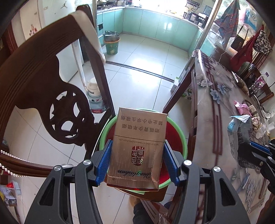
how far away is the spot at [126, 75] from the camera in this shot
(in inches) 51.9
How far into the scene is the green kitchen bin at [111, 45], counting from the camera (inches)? 52.8
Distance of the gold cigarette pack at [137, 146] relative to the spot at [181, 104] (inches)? 48.1
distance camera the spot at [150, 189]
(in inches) 3.6
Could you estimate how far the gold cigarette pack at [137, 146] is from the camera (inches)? 4.2
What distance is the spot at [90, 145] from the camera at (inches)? 15.5
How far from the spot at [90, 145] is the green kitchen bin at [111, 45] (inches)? 61.4
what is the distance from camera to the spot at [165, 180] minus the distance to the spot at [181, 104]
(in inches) -37.5
